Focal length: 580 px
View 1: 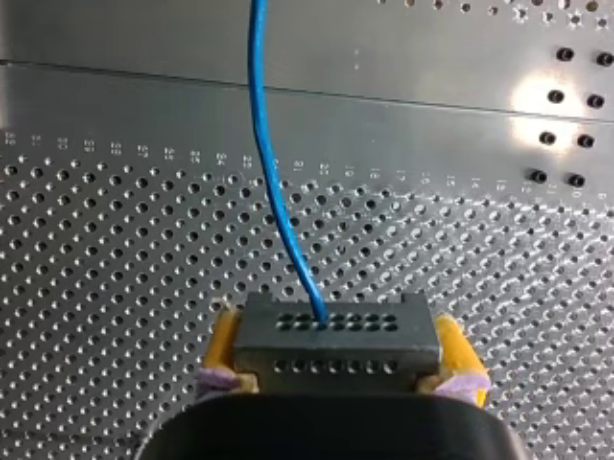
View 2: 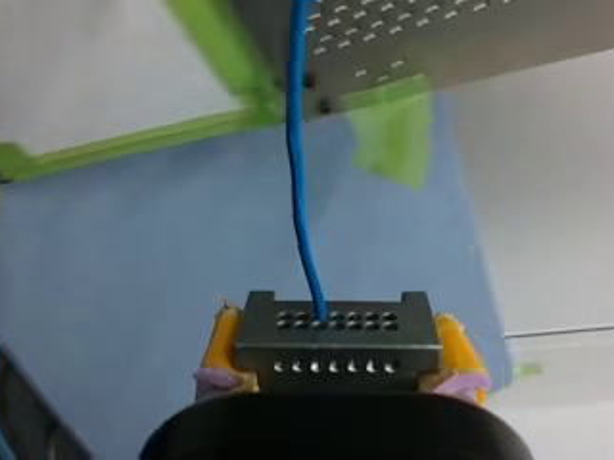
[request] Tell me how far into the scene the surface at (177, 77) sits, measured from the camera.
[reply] 48.9 centimeters
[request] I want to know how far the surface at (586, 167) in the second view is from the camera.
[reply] 68.0 centimeters
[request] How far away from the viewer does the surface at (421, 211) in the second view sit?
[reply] 68.7 centimeters
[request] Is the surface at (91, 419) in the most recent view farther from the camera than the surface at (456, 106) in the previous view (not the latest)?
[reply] yes
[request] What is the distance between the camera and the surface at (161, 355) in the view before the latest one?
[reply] 50.1 centimeters
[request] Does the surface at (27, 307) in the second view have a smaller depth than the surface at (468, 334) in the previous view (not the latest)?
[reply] no
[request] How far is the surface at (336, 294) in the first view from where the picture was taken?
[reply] 48.3 centimeters
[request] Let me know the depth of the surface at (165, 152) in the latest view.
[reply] 66.1 centimeters
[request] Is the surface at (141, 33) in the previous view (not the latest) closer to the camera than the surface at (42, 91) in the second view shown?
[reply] yes
